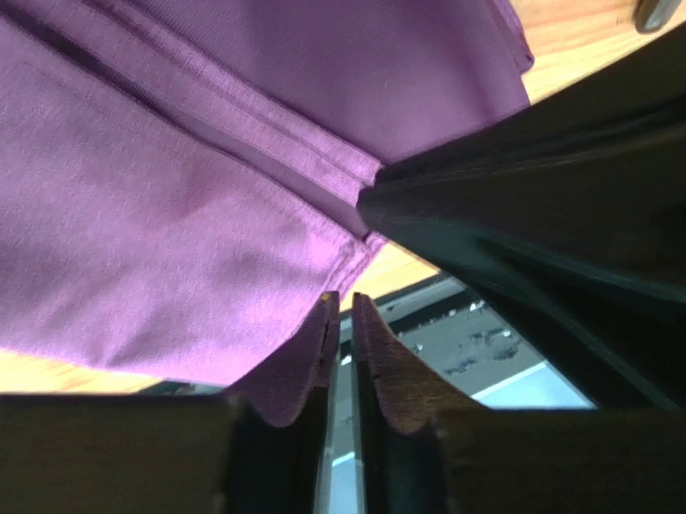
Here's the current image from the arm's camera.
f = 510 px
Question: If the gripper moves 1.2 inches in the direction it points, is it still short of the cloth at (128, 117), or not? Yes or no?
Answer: no

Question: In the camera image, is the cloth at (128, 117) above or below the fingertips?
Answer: In the camera image, the cloth at (128, 117) is above the fingertips.

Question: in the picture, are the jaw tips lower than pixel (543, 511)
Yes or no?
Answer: No.

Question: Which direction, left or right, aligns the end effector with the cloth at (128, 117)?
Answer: Hmm, left.

